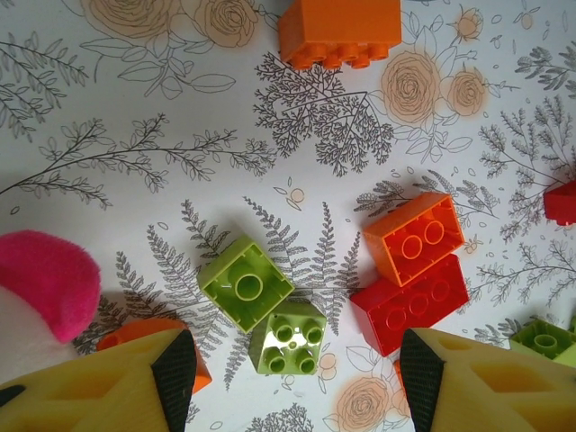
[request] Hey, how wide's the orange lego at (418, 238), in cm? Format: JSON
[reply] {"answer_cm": 3.5}
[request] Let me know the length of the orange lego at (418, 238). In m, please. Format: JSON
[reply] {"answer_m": 0.051}
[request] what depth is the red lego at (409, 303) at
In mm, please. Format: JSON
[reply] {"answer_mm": 193}
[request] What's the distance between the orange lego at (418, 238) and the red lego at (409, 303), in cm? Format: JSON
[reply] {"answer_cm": 3.7}
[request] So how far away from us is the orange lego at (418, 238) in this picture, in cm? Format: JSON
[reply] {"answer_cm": 18.7}
